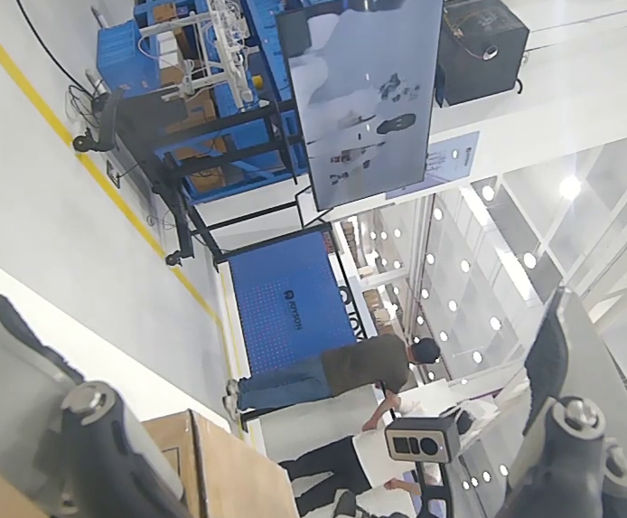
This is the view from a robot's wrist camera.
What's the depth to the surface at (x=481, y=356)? 638.4 cm
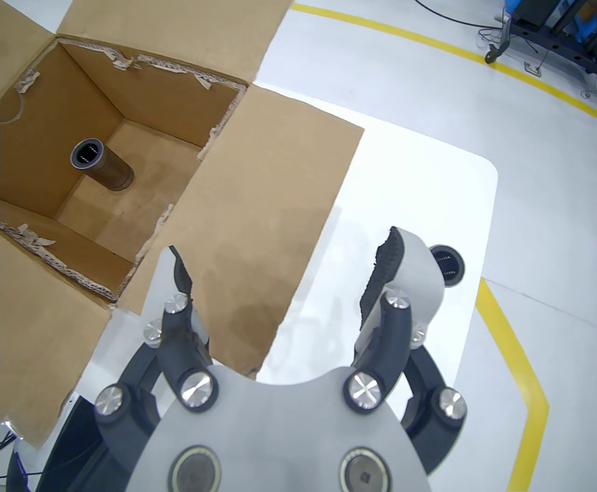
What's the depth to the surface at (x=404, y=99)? 118.5 cm
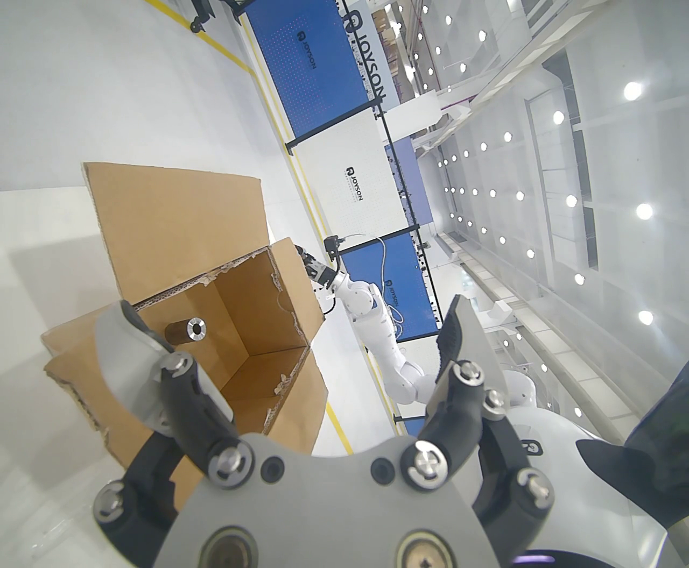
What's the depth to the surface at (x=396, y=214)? 291.1 cm
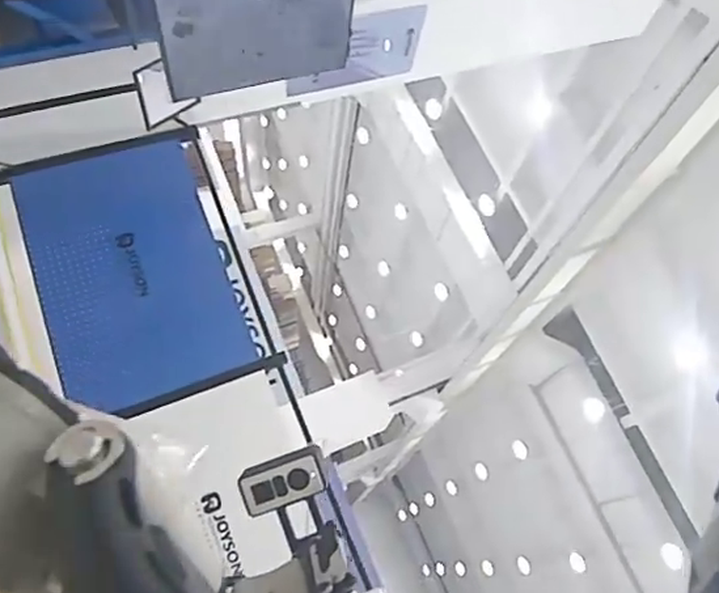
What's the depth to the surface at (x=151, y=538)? 7.9 cm
